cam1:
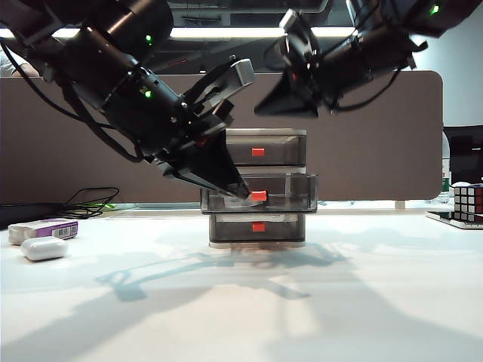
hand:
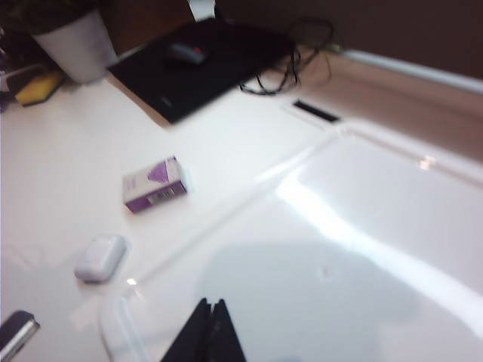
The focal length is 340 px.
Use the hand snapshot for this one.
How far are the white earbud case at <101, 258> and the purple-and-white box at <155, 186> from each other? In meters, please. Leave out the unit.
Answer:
0.104
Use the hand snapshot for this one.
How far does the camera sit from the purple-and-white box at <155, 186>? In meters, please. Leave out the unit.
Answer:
0.425
